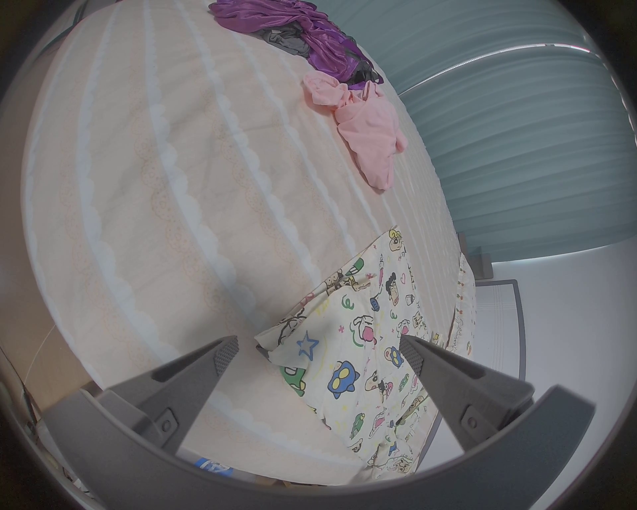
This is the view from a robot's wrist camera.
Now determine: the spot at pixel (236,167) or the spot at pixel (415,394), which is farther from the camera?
I think the spot at pixel (415,394).

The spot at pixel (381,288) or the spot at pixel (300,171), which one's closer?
The spot at pixel (300,171), I think.

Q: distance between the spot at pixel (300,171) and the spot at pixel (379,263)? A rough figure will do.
Straight line: 18 cm.

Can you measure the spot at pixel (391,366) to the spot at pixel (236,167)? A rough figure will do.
About 38 cm apart.

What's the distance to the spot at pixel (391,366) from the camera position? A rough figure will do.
It's about 27 cm away.

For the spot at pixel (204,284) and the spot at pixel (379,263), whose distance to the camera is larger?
The farther one is the spot at pixel (379,263).

